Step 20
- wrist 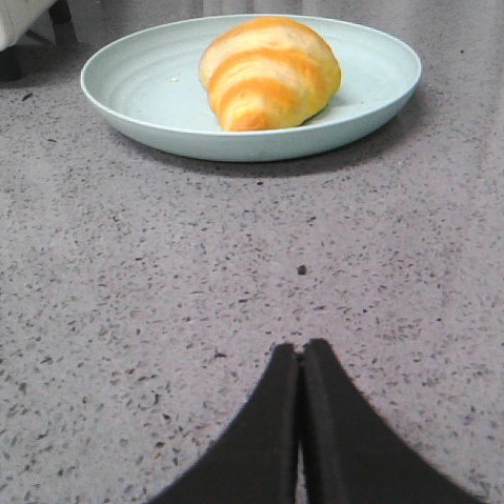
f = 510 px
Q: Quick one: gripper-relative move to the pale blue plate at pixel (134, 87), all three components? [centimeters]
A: 10.8 centimetres to the left, 4.5 centimetres up, 25.5 centimetres forward
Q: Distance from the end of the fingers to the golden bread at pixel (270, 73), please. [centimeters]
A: 20.1 centimetres
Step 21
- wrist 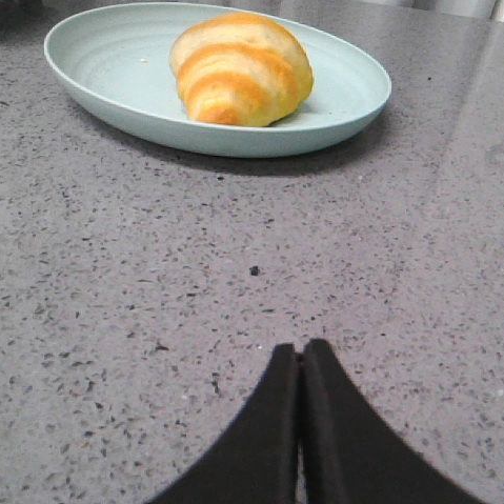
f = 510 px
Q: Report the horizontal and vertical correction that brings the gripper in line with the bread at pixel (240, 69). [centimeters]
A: 3.2 centimetres to the left, 5.9 centimetres up
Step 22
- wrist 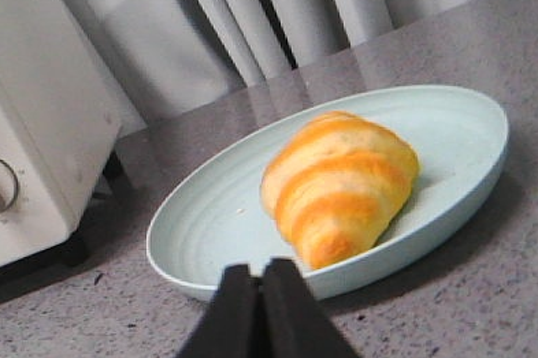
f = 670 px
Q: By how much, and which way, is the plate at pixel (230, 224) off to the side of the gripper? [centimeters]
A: 1.7 centimetres to the left
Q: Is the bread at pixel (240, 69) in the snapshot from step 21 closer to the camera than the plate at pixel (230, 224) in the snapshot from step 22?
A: yes
